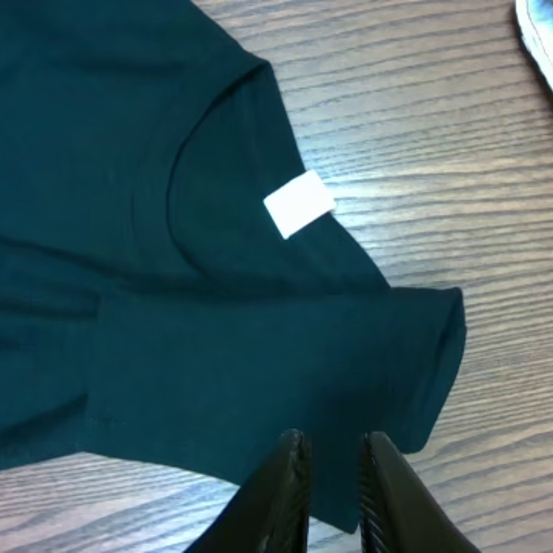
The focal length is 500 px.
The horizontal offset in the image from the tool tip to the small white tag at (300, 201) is 0.02 metres to the left.
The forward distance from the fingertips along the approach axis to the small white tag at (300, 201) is 0.22 metres.
